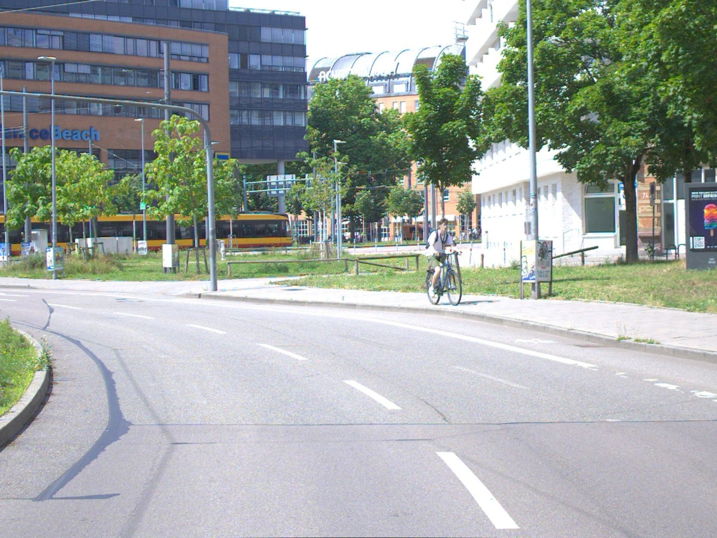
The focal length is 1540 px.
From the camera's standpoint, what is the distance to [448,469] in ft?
35.6

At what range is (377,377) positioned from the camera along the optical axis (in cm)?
1829

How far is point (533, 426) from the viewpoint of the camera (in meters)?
13.3

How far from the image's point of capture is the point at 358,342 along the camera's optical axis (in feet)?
79.8

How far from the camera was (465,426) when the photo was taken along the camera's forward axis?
13.4 metres

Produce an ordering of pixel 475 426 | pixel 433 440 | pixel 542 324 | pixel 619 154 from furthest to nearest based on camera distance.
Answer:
pixel 619 154
pixel 542 324
pixel 475 426
pixel 433 440

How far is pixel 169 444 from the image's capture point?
12.0 metres

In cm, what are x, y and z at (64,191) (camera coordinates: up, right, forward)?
(365, -1390, 7266)

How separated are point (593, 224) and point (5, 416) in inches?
2258

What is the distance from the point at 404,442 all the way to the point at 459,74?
29.1 m

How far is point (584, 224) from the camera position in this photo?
68678 mm

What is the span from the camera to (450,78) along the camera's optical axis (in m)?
40.4

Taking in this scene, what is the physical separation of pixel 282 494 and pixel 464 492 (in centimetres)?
115

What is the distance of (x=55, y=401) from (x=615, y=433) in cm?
551

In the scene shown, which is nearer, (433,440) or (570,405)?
(433,440)

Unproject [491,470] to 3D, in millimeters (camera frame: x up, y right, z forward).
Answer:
(-1410, 940, 10849)

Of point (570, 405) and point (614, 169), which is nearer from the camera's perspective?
point (570, 405)

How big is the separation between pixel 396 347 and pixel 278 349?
189cm

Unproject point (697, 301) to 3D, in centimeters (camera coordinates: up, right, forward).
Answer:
(-62, 659, 2987)

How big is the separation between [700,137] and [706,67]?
1164 cm

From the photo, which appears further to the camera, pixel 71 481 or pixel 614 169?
pixel 614 169

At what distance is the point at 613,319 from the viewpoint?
2680 centimetres

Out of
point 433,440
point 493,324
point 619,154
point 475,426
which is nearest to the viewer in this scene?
point 433,440
